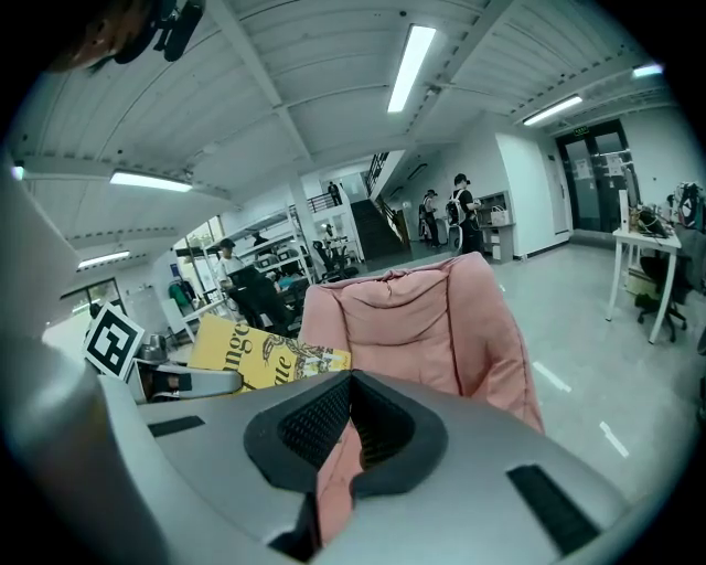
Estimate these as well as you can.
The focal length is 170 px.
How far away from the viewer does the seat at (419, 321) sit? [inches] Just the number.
19.7
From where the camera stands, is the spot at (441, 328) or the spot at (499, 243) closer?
spot at (441, 328)
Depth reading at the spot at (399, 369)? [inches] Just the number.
19.5
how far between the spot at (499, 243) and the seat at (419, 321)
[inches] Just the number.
126.5
